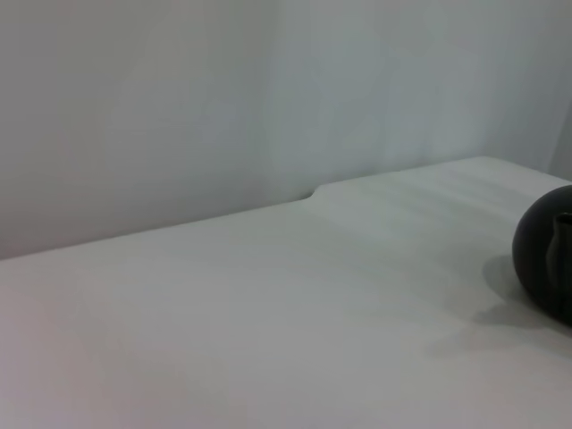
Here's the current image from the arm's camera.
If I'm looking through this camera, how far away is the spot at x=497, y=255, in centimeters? Maybe 47.9 cm.
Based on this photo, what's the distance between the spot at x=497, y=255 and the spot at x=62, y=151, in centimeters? My estimate is 36.4 cm.
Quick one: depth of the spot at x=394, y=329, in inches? Approximately 13.6 in.
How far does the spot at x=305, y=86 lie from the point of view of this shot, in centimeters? Maybe 51.5 cm.
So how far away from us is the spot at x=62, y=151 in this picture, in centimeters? Depth: 38.4 cm.
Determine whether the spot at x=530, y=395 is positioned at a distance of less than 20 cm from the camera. No
